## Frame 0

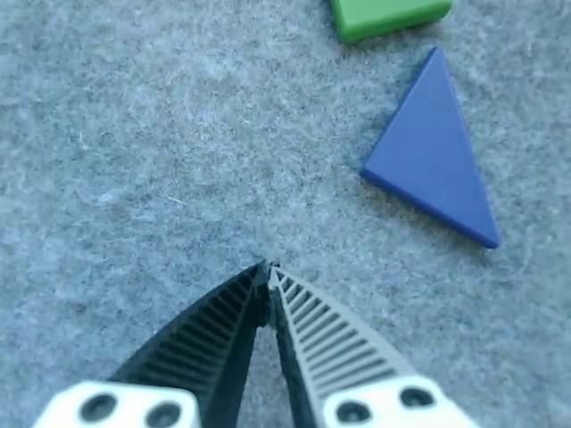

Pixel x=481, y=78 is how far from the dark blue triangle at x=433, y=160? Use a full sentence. The actual distance between the dark blue triangle at x=433, y=160 and pixel x=481, y=78 is close to 35 millimeters.
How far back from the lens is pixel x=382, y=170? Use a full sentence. The depth at pixel x=382, y=170 is 122 millimeters.
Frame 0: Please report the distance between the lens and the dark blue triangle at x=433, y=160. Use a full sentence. The camera sees the dark blue triangle at x=433, y=160 at a depth of 121 millimeters.
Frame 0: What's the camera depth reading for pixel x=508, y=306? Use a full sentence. Along the camera's viewing axis, pixel x=508, y=306 is 126 millimeters out.
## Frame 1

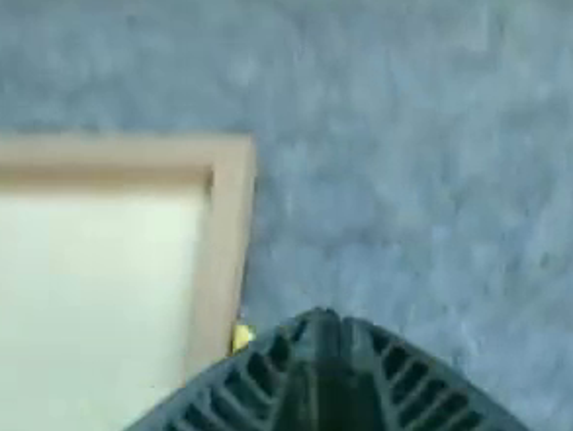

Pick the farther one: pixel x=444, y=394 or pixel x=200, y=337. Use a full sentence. Of pixel x=444, y=394 and pixel x=200, y=337, the more remote from the camera is pixel x=200, y=337.
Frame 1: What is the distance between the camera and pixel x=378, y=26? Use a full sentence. From the lens, pixel x=378, y=26 is about 266 millimeters away.
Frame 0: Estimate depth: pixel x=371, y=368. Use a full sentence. The distance from the camera to pixel x=371, y=368 is 82 millimeters.
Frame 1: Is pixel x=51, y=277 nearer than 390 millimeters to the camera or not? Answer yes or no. yes
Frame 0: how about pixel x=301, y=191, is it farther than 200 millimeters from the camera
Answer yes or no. no
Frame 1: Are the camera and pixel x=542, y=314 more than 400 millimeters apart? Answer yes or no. no
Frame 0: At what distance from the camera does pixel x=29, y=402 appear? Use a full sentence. Looking through the camera, pixel x=29, y=402 is about 133 millimeters away.
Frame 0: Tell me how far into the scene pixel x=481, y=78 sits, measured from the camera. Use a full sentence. Relative to the camera, pixel x=481, y=78 sits at a depth of 131 millimeters.
